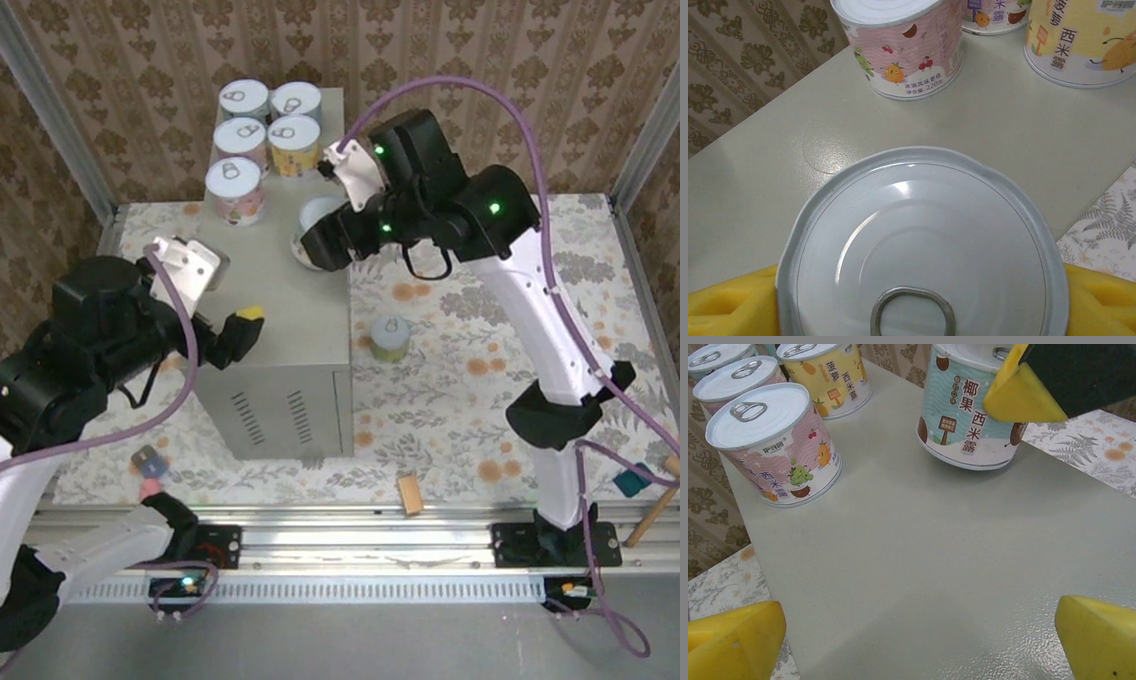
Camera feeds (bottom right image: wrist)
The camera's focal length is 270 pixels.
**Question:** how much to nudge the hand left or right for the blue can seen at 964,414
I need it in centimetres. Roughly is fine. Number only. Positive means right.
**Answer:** 3

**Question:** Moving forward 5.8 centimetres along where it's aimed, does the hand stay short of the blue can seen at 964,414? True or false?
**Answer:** True

